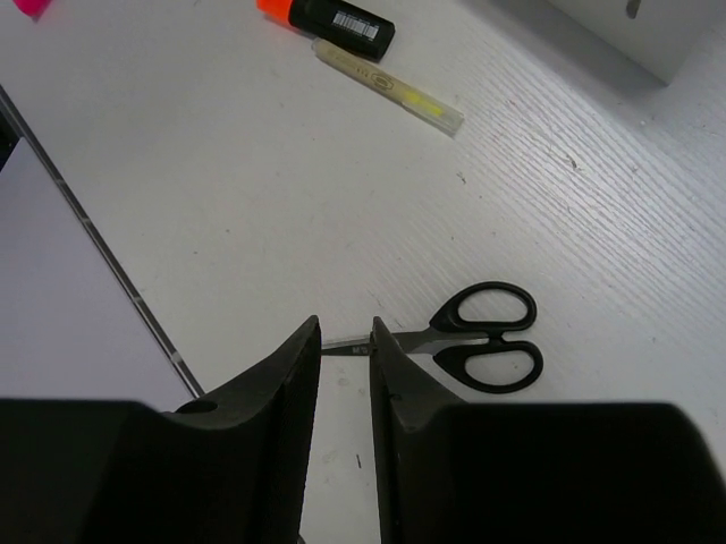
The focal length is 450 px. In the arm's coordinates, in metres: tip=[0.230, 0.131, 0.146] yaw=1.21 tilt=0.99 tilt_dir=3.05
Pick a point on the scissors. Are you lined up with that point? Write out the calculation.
Scissors: pixel (452, 339)
Going straight down, the gripper lands at: (434, 315)
Error right in the image ~ 0.011 m
Error up in the image ~ -0.014 m
Image right, in the arm's axes = (cos(yaw), sin(yaw)) = (cos(1.21), sin(1.21)) = (0.353, 0.936)
Image up, in the arm's axes = (-sin(yaw), cos(yaw)) = (-0.936, 0.353)
Move = error right * image right + error up * image up = 0.011 * (0.353, 0.936) + (-0.014) * (-0.936, 0.353) = (0.017, 0.005) m
Target = tip + move = (0.230, 0.131) + (0.017, 0.005) = (0.247, 0.136) m
Length of the move = sqrt(0.017**2 + 0.005**2) = 0.018 m
Lined up (within 0.02 m)? 0.018 < 0.02, so yes
